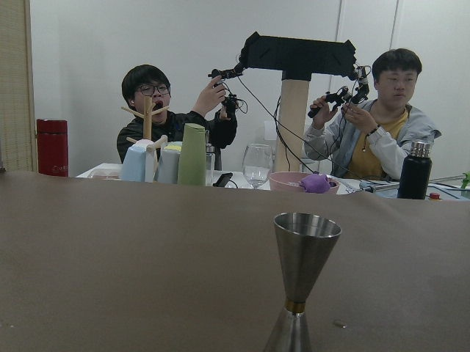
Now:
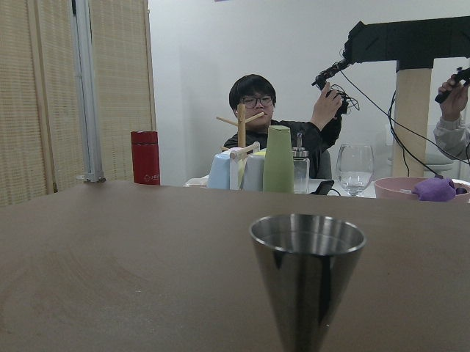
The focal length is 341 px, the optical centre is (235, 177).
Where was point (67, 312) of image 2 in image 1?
[58, 303]
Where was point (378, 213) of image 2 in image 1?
[281, 203]
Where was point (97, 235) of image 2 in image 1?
[36, 230]
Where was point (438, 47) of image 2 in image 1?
[315, 64]
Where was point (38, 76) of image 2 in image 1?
out of view
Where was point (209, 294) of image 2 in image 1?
[179, 276]
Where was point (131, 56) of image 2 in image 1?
[6, 24]
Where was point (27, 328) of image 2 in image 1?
[27, 321]
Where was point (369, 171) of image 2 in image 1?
[268, 167]
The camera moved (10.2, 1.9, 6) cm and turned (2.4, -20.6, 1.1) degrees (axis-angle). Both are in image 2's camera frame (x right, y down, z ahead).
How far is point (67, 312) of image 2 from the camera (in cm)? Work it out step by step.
In image 1: (58, 303)
Lens distortion: small
Corrected for the turn = (58, 303) rotated by (-2.4, 20.6, -1.1) degrees = (195, 307)
Disparity in x = 195 - 67 = 128 px
Pixels from centre = 195 - 235 = -40 px
Depth = (focal length · move right - pixels from centre · move ahead) / disparity = (341 · 10.2 - (-40) · 6) / 128 = (3478.2 - (-240)) / 128 = 3718.2 / 128 = 29.0 cm
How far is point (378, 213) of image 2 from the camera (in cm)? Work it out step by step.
In image 1: (281, 203)
Lens distortion: small
Corrected for the turn = (281, 203) rotated by (-2.4, 20.6, -1.1) degrees = (420, 219)
Disparity in x = 420 - 378 = 42 px
Pixels from centre = 420 - 235 = 185 px
Depth = (focal length · move right - pixels from centre · move ahead) / disparity = (341 · 10.2 - 185 · 6) / 42 = (3478.2 - 1110) / 42 = 2368.2 / 42 = 56.4 cm
